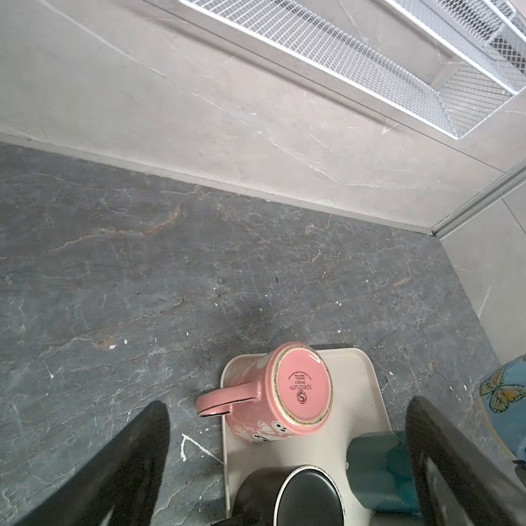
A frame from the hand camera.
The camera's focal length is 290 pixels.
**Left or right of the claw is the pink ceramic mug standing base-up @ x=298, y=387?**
Measured against the claw, the pink ceramic mug standing base-up @ x=298, y=387 lies right.

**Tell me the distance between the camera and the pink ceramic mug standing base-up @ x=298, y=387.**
The estimated depth of the pink ceramic mug standing base-up @ x=298, y=387 from the camera is 31.1 centimetres.

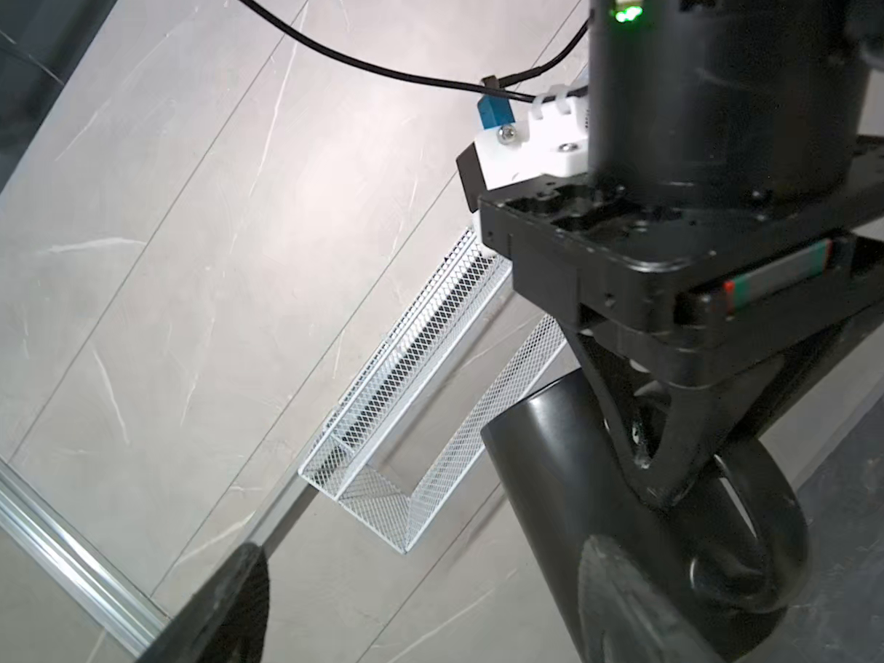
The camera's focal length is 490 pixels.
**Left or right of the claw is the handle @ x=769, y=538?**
Measured against the claw, the handle @ x=769, y=538 lies right.

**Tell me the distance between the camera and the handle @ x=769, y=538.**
The estimated depth of the handle @ x=769, y=538 from the camera is 13.2 centimetres.

